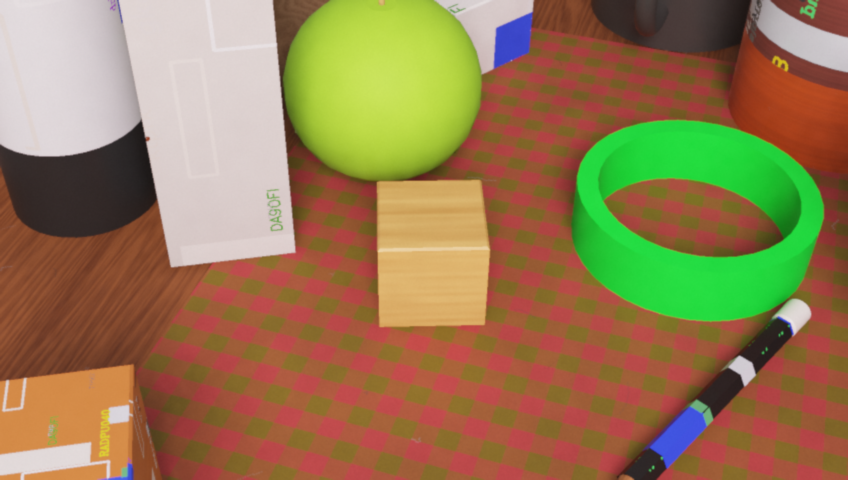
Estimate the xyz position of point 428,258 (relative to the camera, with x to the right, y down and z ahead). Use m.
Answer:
(0.002, 0.006, 0.365)

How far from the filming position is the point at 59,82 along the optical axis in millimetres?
378

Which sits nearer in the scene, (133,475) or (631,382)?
(133,475)

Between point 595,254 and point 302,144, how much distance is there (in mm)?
142

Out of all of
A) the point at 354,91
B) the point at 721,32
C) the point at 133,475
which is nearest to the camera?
the point at 133,475

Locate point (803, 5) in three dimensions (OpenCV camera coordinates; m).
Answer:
(0.149, -0.092, 0.424)

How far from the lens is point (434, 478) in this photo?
0.339 meters

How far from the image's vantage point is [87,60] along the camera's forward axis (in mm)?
378

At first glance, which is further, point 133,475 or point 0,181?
point 0,181

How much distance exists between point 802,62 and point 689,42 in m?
0.096

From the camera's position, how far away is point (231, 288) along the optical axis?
1.317 feet

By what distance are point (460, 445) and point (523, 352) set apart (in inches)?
1.84

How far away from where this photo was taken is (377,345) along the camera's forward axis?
1.249 ft

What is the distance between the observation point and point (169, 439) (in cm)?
34.9

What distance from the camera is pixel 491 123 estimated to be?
483 mm

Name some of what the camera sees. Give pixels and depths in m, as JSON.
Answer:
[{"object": "block", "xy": [432, 253], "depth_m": 0.364}]

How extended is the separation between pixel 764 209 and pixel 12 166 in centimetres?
29.5

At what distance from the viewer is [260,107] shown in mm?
370
